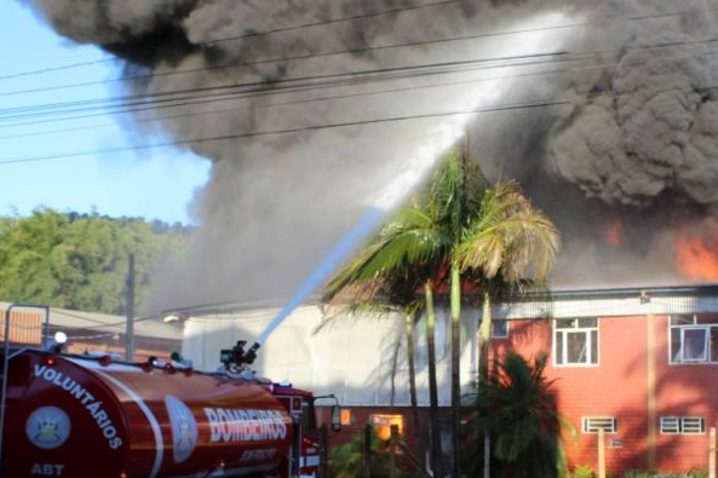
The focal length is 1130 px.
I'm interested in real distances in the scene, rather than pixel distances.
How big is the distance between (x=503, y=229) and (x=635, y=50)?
1169 centimetres

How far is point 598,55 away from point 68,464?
24805 millimetres

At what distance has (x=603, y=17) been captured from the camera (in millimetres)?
31569

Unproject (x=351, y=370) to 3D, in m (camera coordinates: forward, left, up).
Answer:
(29.43, 0.19, -3.44)

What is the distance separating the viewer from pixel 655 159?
31.3m

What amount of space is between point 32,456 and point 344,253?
1593 centimetres

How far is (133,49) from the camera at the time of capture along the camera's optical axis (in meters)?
37.7

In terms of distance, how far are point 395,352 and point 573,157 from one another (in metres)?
8.57

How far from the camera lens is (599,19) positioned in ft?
104

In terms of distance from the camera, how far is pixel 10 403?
9.75 metres

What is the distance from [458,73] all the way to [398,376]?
29.8ft

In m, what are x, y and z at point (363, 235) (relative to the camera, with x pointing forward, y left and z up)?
(24.82, -0.11, 0.08)

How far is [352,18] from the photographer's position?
3366 cm

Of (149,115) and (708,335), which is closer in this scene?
(708,335)

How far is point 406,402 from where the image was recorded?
28.4 m

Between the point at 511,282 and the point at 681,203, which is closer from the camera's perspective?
the point at 511,282

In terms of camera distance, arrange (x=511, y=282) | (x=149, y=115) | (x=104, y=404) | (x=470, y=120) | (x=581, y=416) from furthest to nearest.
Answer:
(x=149, y=115) → (x=470, y=120) → (x=581, y=416) → (x=511, y=282) → (x=104, y=404)

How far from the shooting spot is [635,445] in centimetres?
2611

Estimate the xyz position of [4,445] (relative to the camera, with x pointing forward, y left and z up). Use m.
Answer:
(9.68, 3.04, -1.77)

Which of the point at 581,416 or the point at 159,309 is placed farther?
the point at 159,309

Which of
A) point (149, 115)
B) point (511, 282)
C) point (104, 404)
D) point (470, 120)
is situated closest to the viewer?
point (104, 404)

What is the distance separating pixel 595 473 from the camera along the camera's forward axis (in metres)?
25.5

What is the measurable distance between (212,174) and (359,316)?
15489mm
